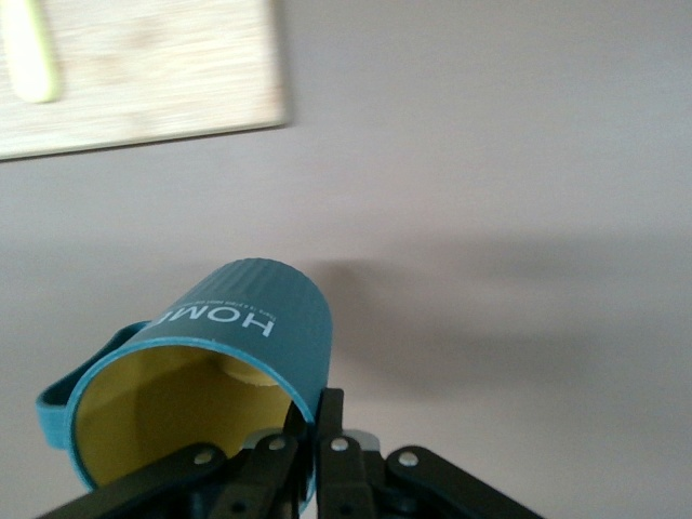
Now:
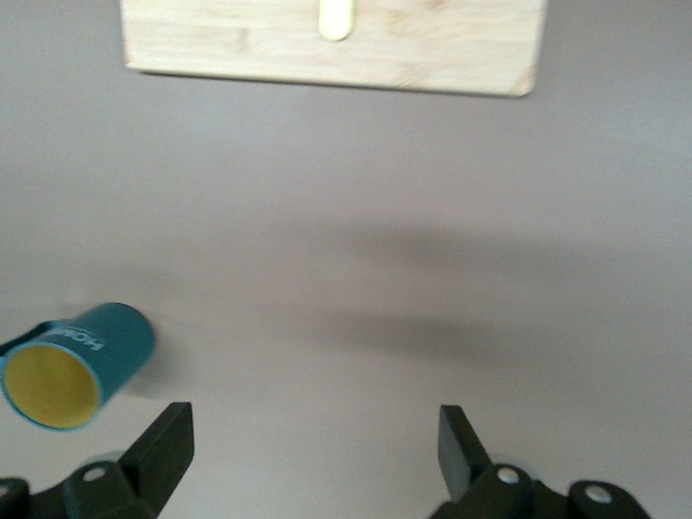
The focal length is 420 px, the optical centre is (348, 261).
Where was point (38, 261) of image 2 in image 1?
out of view
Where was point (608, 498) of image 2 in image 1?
on the gripper
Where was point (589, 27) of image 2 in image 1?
[332, 29]
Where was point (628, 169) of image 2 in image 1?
[432, 189]
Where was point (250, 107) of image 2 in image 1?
out of view
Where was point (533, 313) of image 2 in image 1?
[364, 383]
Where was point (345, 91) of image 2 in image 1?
[76, 157]
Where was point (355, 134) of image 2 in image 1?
[100, 203]
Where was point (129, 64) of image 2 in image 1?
out of view
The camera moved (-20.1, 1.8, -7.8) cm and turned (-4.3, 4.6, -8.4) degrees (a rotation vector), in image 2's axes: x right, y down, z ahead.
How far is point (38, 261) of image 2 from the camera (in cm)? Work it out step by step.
In image 1: out of view, so can't triangulate
Estimated depth ~ 40.4 cm
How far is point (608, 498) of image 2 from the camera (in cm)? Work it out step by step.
In image 1: it moves with the camera, so can't triangulate
Estimated depth ~ 9.2 cm
